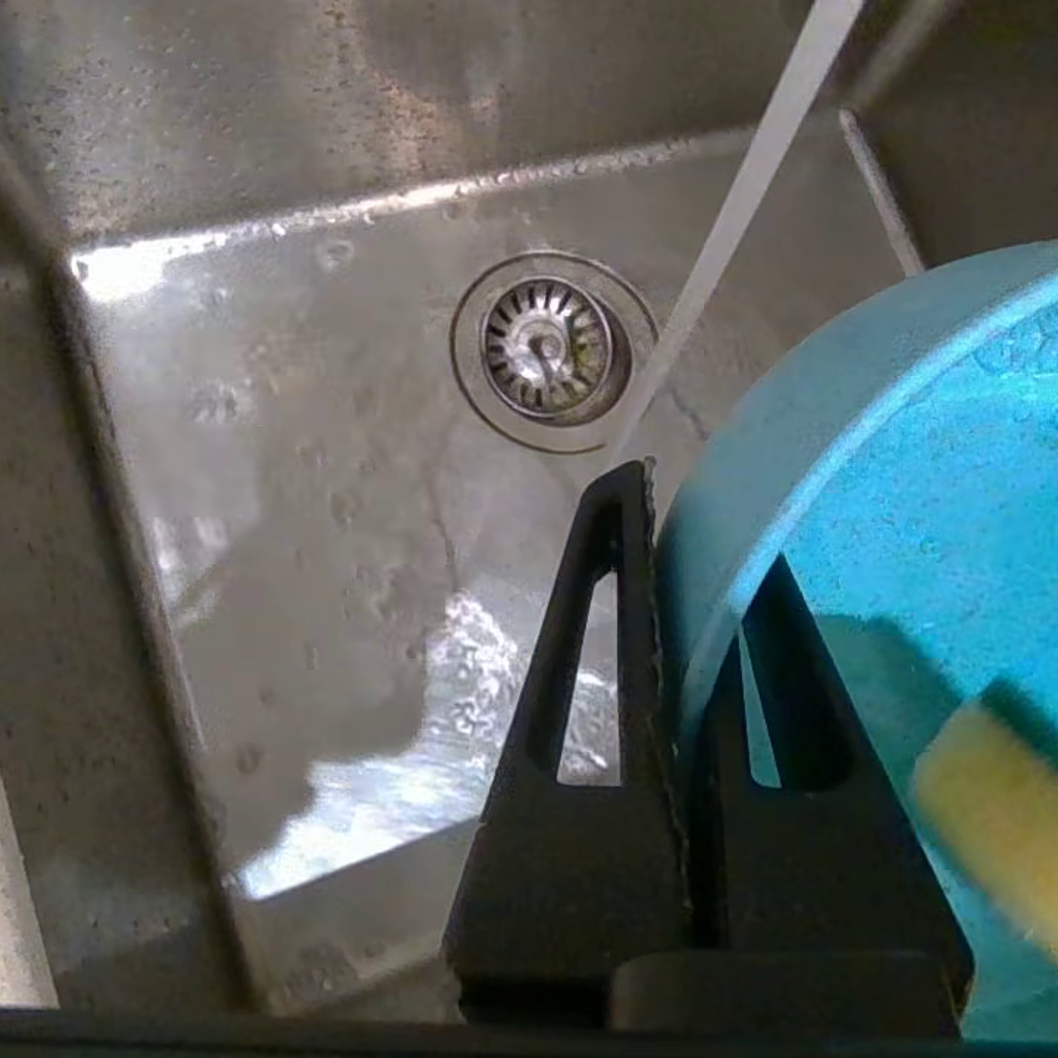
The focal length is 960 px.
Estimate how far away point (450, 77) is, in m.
0.439
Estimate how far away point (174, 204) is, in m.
0.459
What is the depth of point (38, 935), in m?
0.221
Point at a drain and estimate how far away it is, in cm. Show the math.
Pixel: (553, 321)
Endpoints: (460, 307), (625, 384)
Size in pixels = sqrt((625 - 460)^2 + (384 - 307)^2) = 182 px
True size: about 9.7 cm
Depth = focal length * true size / size in pixels = 960 * 9.7 / 182 = 51.2 cm
